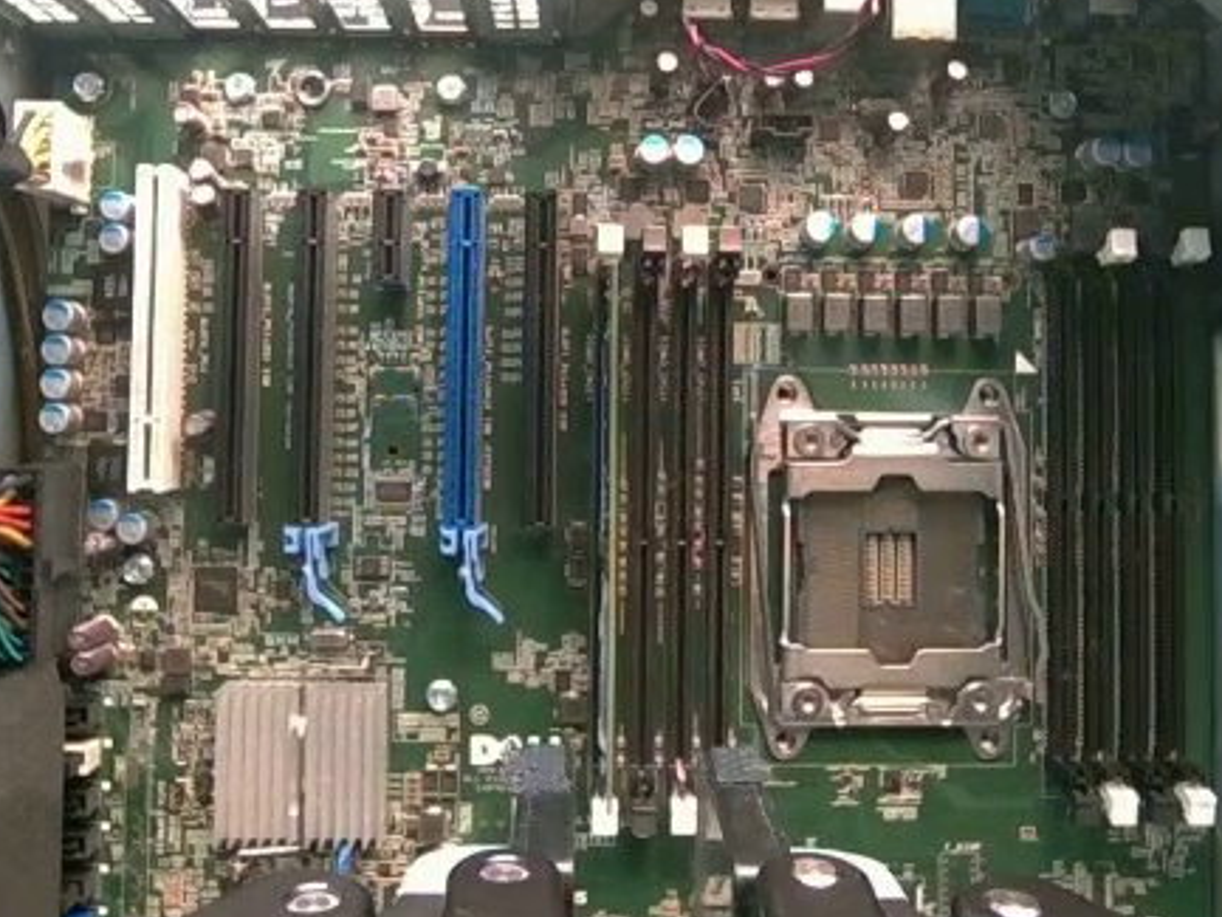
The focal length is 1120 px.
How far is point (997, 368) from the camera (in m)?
0.312
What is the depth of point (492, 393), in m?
0.309
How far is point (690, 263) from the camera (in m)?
0.297
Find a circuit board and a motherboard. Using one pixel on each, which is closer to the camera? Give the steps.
Circuit board: pixel (941, 136), depth ≈ 31.4 cm
Motherboard: pixel (616, 410), depth ≈ 28.2 cm
Depths: 28.2 < 31.4
Answer: motherboard
